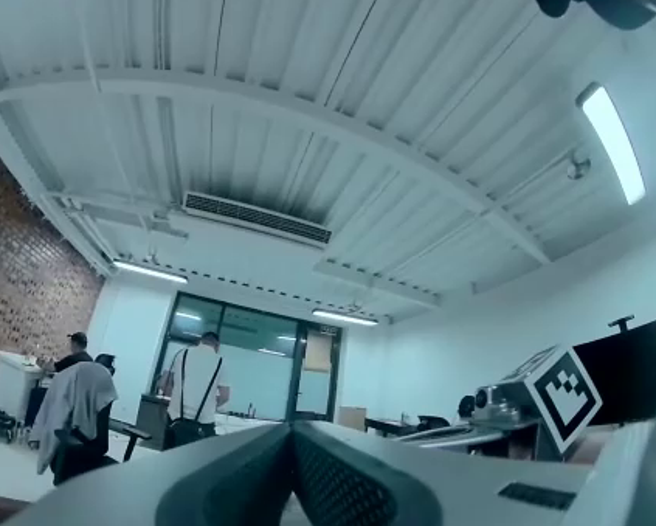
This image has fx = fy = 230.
Input: What depth does the camera see point column 110, row 345 at? Answer in a sentence.
Output: I'd estimate 4.28 m.
Input: What depth does the camera see point column 436, row 269 at? Answer in a sentence.
Output: I'd estimate 4.69 m.
Input: What depth does the camera see point column 397, row 132 at? Answer in a sentence.
Output: I'd estimate 2.45 m.
Input: What depth does the camera see point column 414, row 143 at? Answer in a sentence.
Output: I'd estimate 2.54 m.
Input: What depth does the camera see point column 245, row 216 at? Answer in a sentence.
Output: I'd estimate 3.08 m.
Input: What depth does the camera see point column 113, row 191 at? Answer in a sentence.
Output: I'd estimate 2.99 m.
Input: Please determine how far apart point column 397, row 132 and point column 110, row 345 are. Tell me briefly.
Output: Just about 7.41 m.
